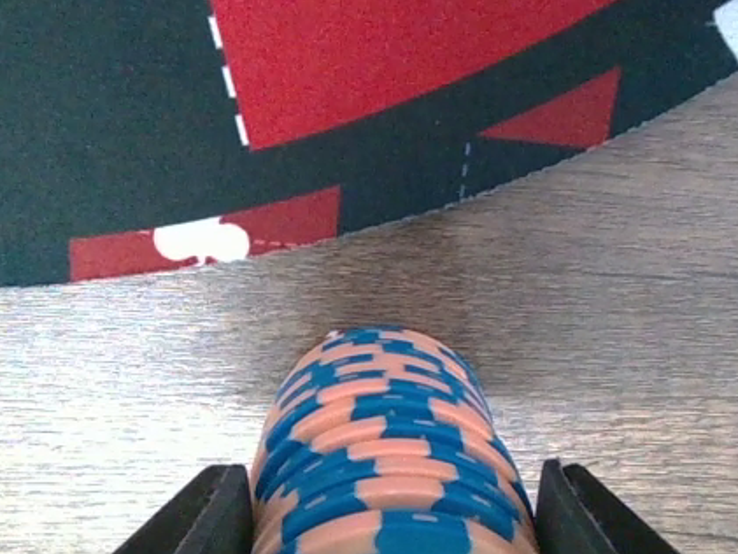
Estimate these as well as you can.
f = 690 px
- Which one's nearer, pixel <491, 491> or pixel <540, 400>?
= pixel <491, 491>
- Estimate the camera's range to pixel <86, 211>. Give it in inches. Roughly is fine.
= 4
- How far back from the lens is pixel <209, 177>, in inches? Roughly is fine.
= 4
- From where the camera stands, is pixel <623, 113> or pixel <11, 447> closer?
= pixel <623, 113>
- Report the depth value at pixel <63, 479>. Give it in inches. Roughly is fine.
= 5
